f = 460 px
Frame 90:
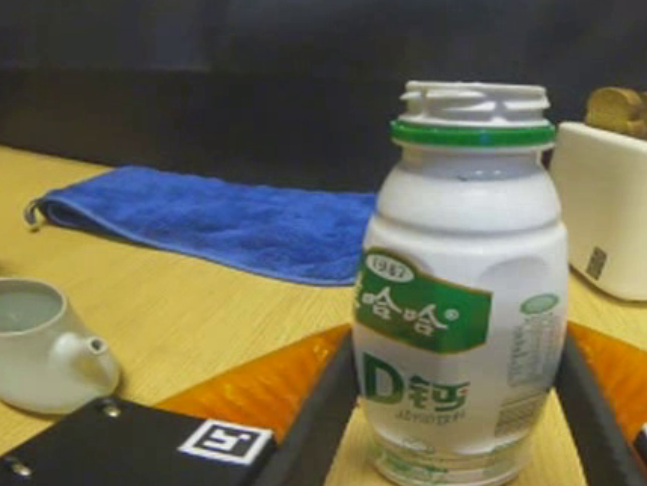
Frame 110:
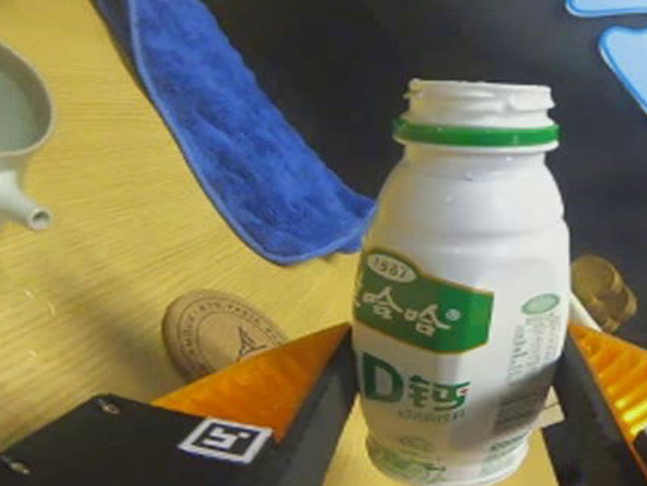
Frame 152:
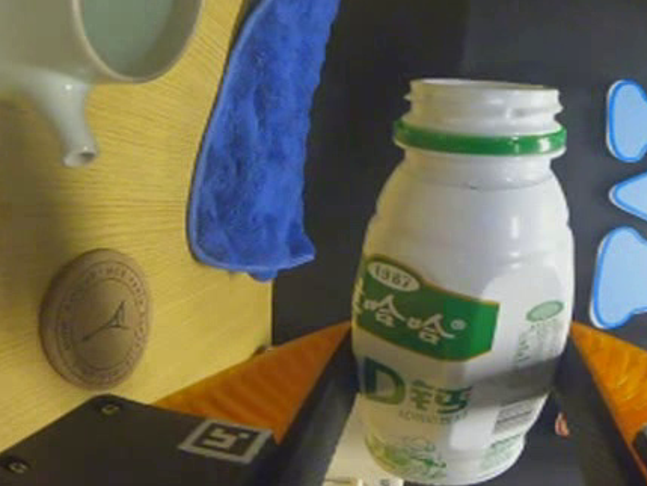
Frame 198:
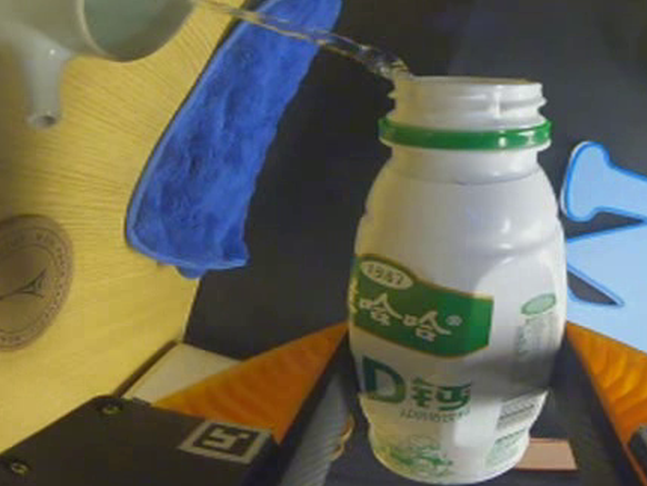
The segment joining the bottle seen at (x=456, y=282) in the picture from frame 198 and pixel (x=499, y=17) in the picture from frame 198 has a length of 50.9 centimetres.
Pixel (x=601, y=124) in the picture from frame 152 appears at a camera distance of 42.8 centimetres.
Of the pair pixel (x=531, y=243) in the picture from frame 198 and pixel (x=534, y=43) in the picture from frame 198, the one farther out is pixel (x=534, y=43) in the picture from frame 198.
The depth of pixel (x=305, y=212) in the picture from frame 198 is 49.7 centimetres.
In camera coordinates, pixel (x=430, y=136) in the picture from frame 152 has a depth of 9.5 centimetres.
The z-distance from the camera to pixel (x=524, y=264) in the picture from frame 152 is 9.6 centimetres.
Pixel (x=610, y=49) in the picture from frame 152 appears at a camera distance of 40.4 centimetres.
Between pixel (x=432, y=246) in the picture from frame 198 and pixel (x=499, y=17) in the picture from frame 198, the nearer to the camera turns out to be pixel (x=432, y=246) in the picture from frame 198.
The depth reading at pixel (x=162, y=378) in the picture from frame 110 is 19.2 centimetres.
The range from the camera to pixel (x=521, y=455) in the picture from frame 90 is 13.7 centimetres.
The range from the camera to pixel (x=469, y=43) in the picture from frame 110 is 41.1 centimetres.
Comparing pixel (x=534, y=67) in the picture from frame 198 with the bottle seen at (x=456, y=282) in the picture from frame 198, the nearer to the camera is the bottle seen at (x=456, y=282) in the picture from frame 198.
